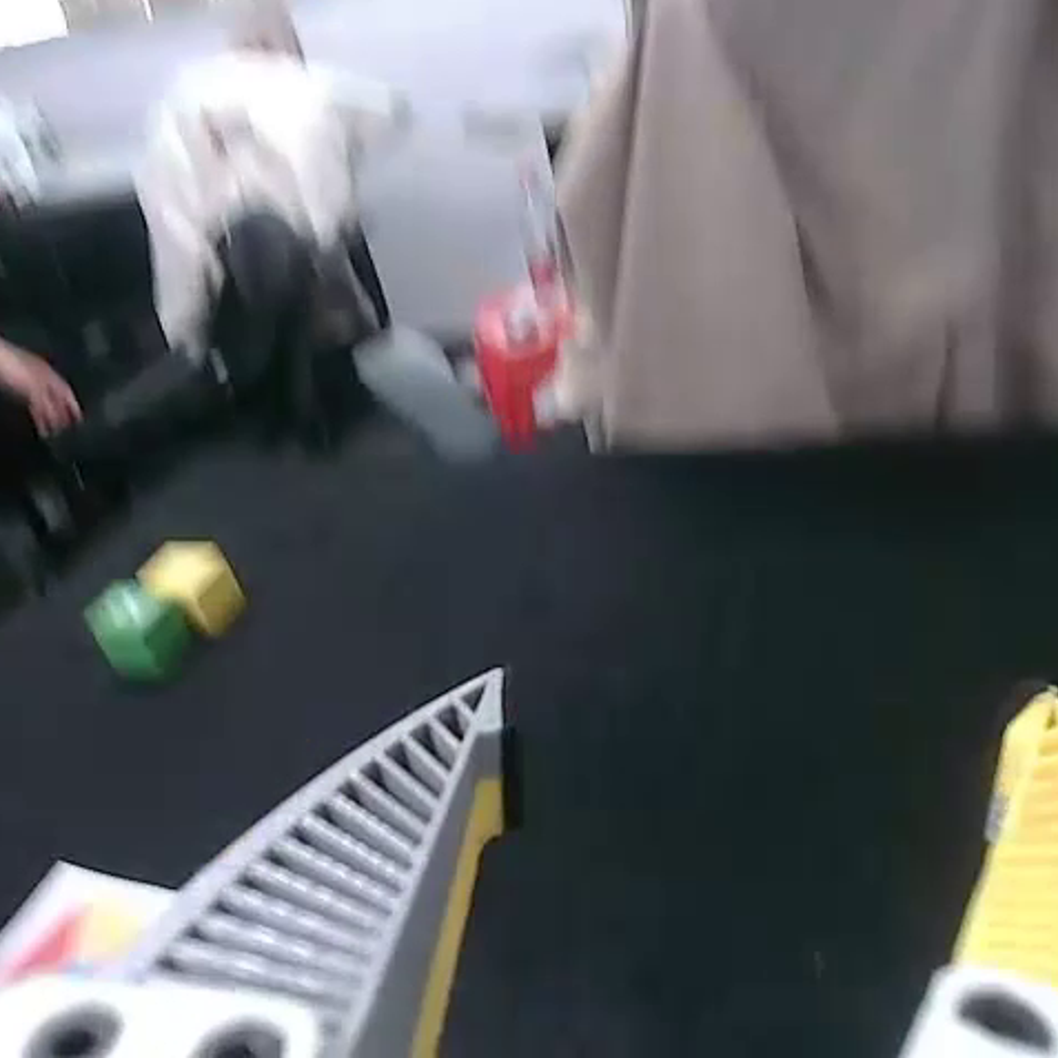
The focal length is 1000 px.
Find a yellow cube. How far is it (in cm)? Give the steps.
Position in the image: (196, 584)
Endpoints: (179, 604), (222, 551)
Apparent size = √((222 − 179)² + (604 − 551)²) = 68 px
Actual size ≈ 4.2 cm
Depth = focal length × actual size ÷ apparent size = 1000 × 4.2 ÷ 68 = 61.8 cm
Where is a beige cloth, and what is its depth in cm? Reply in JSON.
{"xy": [901, 218], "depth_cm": 57.2}
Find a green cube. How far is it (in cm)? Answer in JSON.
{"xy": [136, 628], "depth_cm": 54.8}
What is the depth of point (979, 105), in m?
0.531
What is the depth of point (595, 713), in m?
0.426
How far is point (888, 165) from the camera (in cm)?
55.8
